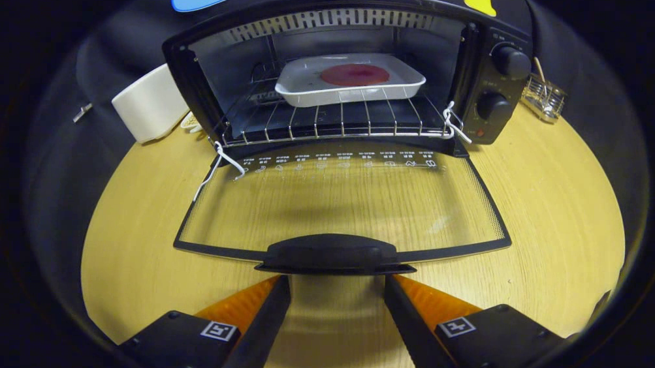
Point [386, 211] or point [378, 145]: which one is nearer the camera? Closer: point [386, 211]
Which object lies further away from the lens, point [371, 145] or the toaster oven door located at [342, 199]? Point [371, 145] is deeper.
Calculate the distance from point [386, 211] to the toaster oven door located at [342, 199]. My estimate is 0.042 m.
